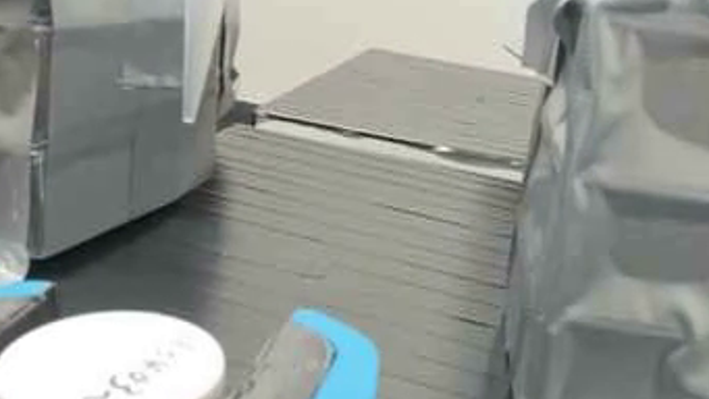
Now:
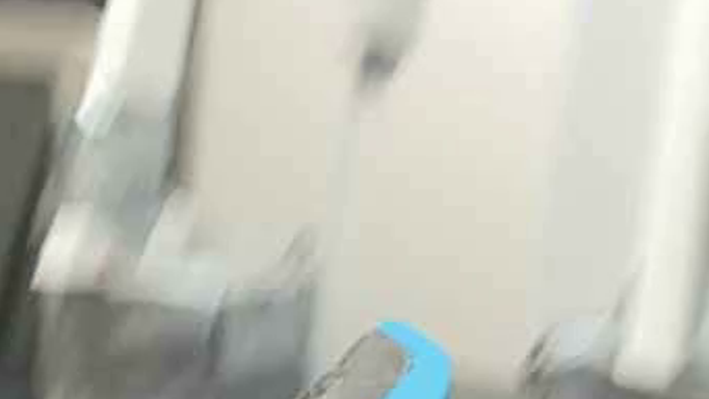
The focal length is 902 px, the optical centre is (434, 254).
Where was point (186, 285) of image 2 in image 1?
out of view
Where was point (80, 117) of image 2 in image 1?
out of view
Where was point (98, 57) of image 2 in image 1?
out of view
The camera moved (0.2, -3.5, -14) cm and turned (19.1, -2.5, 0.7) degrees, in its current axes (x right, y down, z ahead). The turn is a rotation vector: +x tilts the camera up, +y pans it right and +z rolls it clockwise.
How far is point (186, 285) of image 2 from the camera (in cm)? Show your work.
Same point in image 1: out of view, so can't triangulate
Depth: about 41.8 cm
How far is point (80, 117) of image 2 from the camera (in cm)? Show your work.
Same point in image 1: out of view, so can't triangulate
Depth: about 42.0 cm
